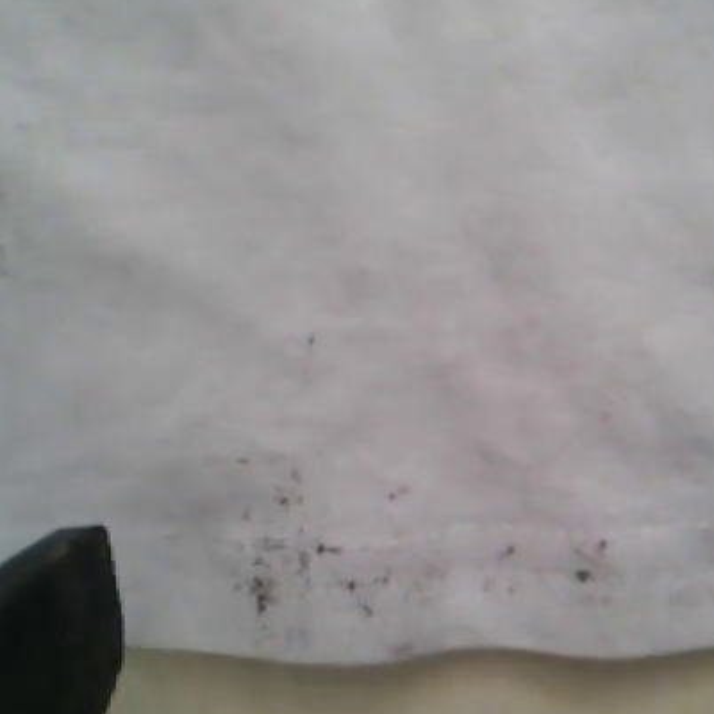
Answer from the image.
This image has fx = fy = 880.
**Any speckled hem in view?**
Yes.

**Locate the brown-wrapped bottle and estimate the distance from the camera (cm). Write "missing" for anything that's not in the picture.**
missing

